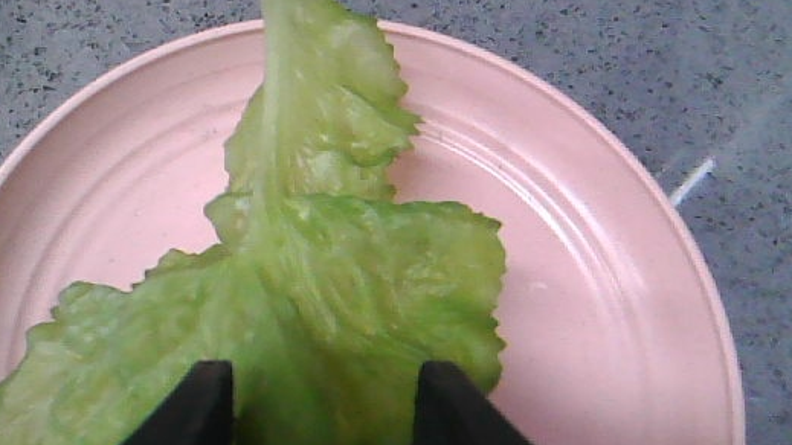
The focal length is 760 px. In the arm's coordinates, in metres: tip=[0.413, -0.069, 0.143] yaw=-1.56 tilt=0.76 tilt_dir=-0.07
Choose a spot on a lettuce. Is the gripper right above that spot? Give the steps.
Lettuce: pixel (330, 287)
Where the gripper would land: (313, 437)
Error right in the picture ~ 0.003 m
Error up in the picture ~ 0.031 m
Picture right, in the arm's axes = (cos(yaw), sin(yaw)) = (cos(-1.56), sin(-1.56)) = (0.011, -1.000)
Picture up, in the arm's axes = (-sin(yaw), cos(yaw)) = (1.000, 0.011)
Move = error right * picture right + error up * picture up = 0.003 * (0.011, -1.000) + 0.031 * (1.000, 0.011) = (0.031, -0.003) m
New position = tip + move = (0.413, -0.069) + (0.031, -0.003) = (0.444, -0.072) m
Length of the move = sqrt(0.031**2 + (-0.003)**2) = 0.031 m
Lined up (within 0.02 m)? 0.031 >= 0.02, so no
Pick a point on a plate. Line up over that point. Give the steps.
Plate: pixel (621, 383)
Where the gripper would land: (313, 437)
Error right in the picture ~ 0.088 m
Error up in the picture ~ 0.023 m
Picture right, in the arm's axes = (cos(yaw), sin(yaw)) = (cos(-1.56), sin(-1.56)) = (0.011, -1.000)
Picture up, in the arm's axes = (-sin(yaw), cos(yaw)) = (1.000, 0.011)
Move = error right * picture right + error up * picture up = 0.088 * (0.011, -1.000) + 0.023 * (1.000, 0.011) = (0.024, -0.088) m
New position = tip + move = (0.413, -0.069) + (0.024, -0.088) = (0.437, -0.157) m
Length of the move = sqrt(0.024**2 + (-0.088)**2) = 0.091 m
Lined up before the move (within 0.02 m)? 0.091 >= 0.02, so no
